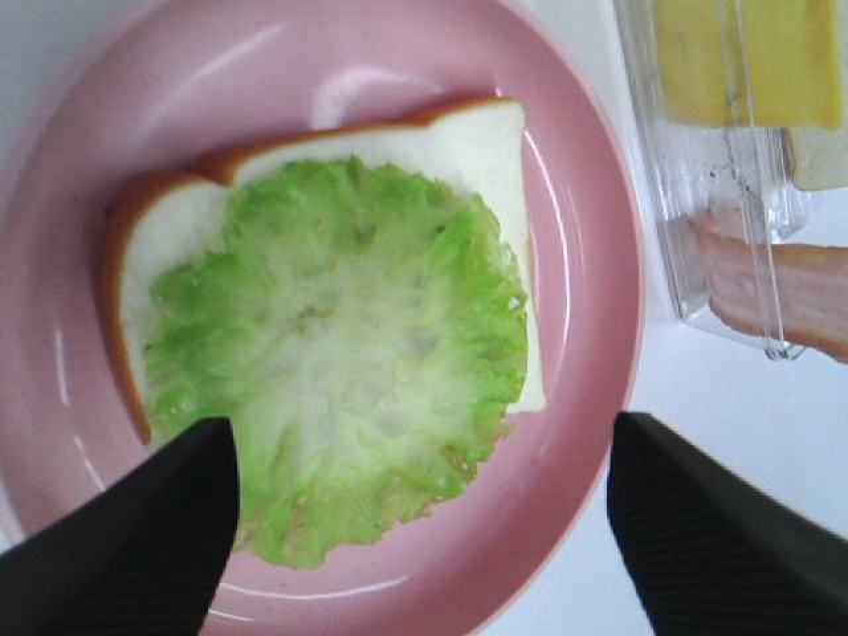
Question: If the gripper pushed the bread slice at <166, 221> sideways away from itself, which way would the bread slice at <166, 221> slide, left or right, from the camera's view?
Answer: Left

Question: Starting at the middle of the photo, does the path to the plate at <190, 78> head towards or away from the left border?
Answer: Towards

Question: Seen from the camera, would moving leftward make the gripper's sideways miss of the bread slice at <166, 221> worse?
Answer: No

